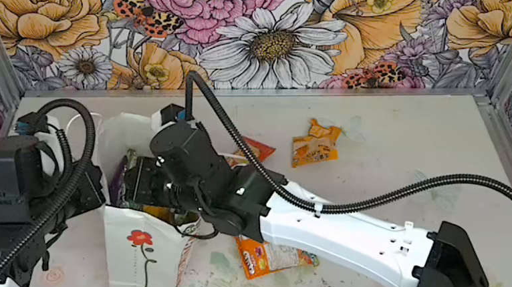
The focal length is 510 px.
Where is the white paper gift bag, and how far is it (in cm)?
(140, 255), 78.9 cm
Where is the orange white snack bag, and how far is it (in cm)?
(257, 257), 91.7 cm
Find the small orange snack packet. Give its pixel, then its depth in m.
(320, 146), 1.094 m
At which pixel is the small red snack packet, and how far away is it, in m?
(260, 152), 1.082 m
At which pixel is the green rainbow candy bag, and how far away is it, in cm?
(144, 191), 69.5 cm
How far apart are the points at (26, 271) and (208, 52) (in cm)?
75.1
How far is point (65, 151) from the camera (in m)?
0.596
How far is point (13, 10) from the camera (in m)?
1.079
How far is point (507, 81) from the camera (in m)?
1.233
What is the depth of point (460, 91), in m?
1.287
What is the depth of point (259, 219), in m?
0.571
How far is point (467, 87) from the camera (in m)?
1.287
